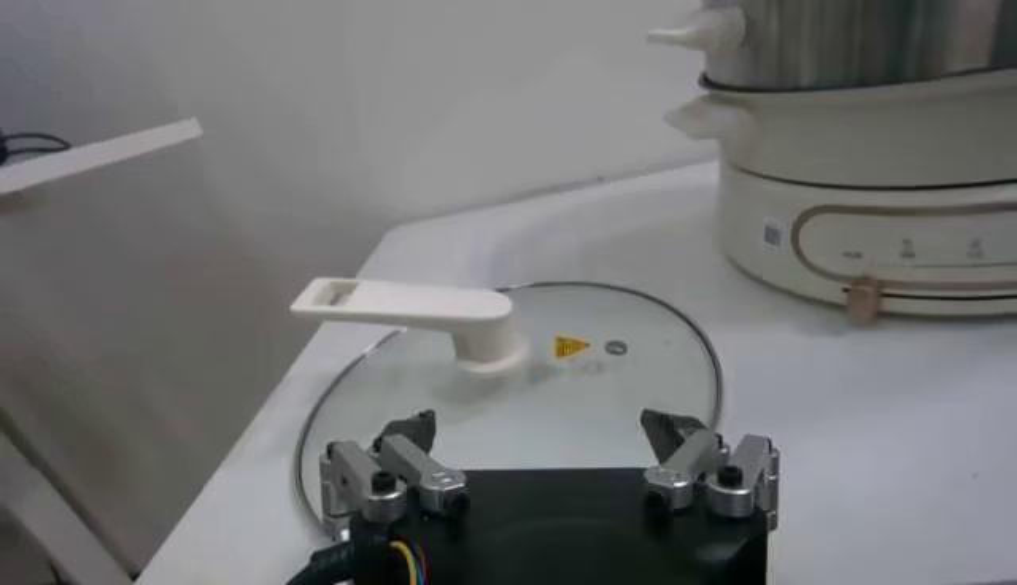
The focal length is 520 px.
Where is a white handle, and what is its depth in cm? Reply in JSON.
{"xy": [467, 313], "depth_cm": 33.1}
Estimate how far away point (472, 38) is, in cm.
67.2
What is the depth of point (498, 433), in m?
0.33
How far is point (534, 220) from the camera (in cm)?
66.5
